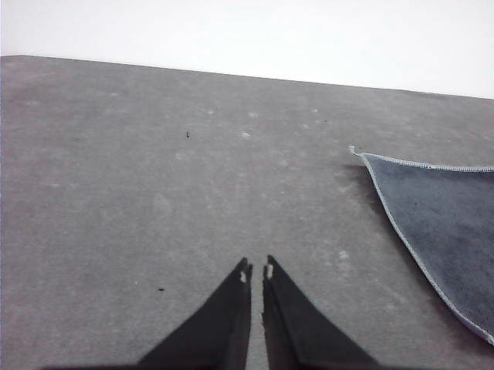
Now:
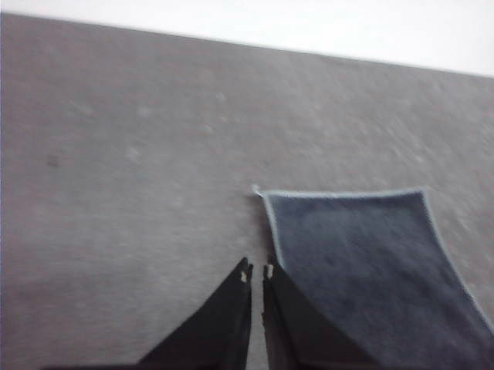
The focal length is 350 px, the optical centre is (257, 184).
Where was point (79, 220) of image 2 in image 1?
[204, 164]
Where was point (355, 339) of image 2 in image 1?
[474, 266]
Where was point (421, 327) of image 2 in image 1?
out of view
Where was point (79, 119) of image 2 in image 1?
[204, 116]
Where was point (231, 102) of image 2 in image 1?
[323, 113]
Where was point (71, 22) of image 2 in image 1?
[198, 72]
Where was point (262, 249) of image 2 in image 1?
[361, 197]
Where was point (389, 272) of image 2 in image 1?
out of view
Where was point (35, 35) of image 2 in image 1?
[174, 77]
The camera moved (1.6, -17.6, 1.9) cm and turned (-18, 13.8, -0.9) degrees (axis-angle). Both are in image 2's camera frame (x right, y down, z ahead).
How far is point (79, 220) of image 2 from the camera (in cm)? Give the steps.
In image 1: (204, 164)
Lens distortion: small
Without the rotation = (204, 164) rotated by (18, -13.8, 0.9) degrees = (106, 40)
Parallax in y = 40 - 220 = -180 px
Pixels from centre = 40 - 184 = -144 px
Depth = (focal length * move down - pixels from centre * move ahead) / parallax = (350 * (-17.6) - (-144) * 1.9) / (-180) = (-6160 - (-273.6)) / (-180) = -5886.4 / (-180) = 32.7 cm
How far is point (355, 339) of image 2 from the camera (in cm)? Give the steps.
In image 1: (474, 266)
Lens distortion: small
Without the rotation = (474, 266) rotated by (18, -13.8, 0.9) degrees = (367, 154)
Parallax in y = 154 - 339 = -185 px
Pixels from centre = 154 - 184 = -30 px
Depth = (focal length * move down - pixels from centre * move ahead) / parallax = (350 * (-17.6) - (-30) * 1.9) / (-185) = (-6160 - (-57)) / (-185) = -6103 / (-185) = 33.0 cm
